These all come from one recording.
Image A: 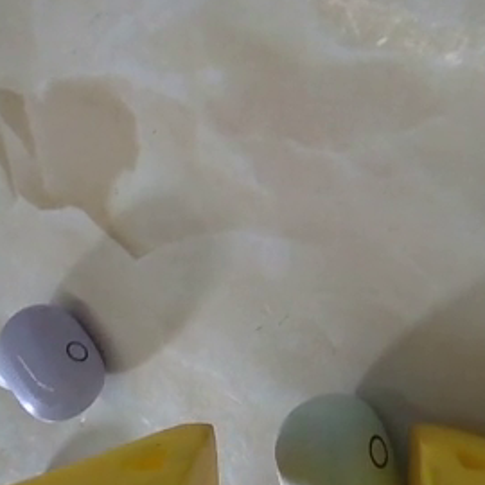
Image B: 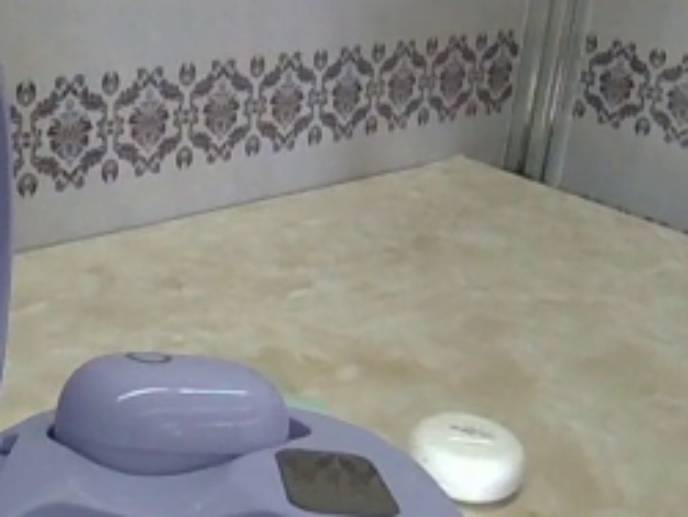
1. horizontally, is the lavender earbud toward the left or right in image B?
left
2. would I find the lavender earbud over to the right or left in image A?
left
